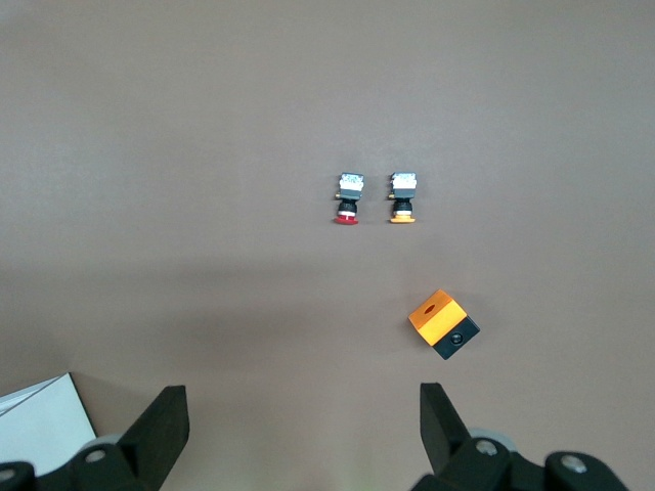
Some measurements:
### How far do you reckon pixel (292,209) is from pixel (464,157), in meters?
0.29 m

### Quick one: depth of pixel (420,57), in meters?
0.61 m

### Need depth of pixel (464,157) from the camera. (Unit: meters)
0.63 m

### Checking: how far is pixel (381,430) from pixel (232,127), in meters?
0.57 m

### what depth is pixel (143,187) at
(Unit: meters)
0.64 m

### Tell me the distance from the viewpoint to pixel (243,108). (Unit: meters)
0.63 m

